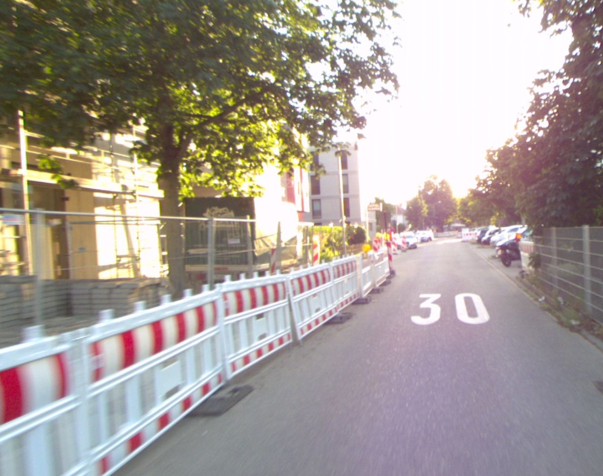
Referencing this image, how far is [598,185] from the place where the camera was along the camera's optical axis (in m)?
9.58

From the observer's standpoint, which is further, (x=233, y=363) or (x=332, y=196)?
(x=332, y=196)

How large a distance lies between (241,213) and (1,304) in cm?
644

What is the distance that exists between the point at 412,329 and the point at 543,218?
11.9ft

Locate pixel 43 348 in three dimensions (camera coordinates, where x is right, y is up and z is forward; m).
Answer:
(-3.15, -1.43, 7.54)

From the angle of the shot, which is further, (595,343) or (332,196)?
(332,196)

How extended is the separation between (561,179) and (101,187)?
12550 mm

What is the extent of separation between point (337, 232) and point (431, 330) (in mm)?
31472

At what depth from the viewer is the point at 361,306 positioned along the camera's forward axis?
11.5 metres

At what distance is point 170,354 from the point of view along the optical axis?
460 cm

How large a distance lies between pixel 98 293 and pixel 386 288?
27.0 feet

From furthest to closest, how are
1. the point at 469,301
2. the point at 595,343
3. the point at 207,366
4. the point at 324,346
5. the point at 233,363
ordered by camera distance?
the point at 469,301, the point at 324,346, the point at 595,343, the point at 233,363, the point at 207,366

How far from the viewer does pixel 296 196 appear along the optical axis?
135 feet

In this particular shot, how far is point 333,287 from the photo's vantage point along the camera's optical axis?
972cm

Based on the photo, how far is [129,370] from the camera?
13.0 feet

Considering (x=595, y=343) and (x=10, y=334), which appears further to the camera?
(x=10, y=334)

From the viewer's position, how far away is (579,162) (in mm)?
8119

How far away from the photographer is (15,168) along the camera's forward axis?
638 inches

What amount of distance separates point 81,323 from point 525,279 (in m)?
10.7

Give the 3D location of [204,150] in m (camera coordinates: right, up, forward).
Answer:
(-2.15, 2.15, 13.40)

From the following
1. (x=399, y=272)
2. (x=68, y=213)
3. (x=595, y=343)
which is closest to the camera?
(x=595, y=343)

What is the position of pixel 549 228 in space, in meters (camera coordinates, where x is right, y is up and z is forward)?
(5.30, 0.22, 9.75)

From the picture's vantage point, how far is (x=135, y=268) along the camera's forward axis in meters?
19.2
